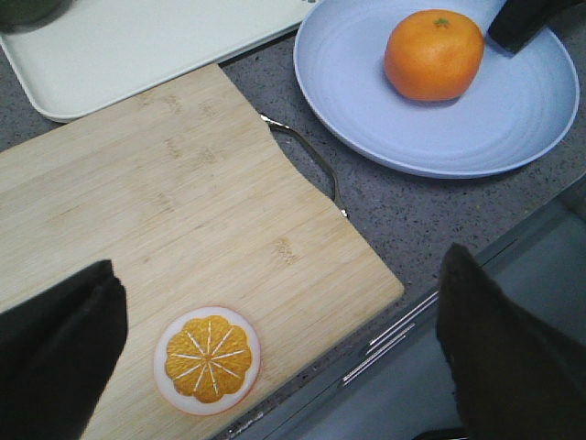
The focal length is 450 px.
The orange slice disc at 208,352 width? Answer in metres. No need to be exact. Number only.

0.06

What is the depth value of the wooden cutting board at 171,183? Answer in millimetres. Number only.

311

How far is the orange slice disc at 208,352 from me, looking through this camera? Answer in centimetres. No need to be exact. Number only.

25

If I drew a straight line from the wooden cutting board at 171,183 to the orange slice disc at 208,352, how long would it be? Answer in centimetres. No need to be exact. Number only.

12

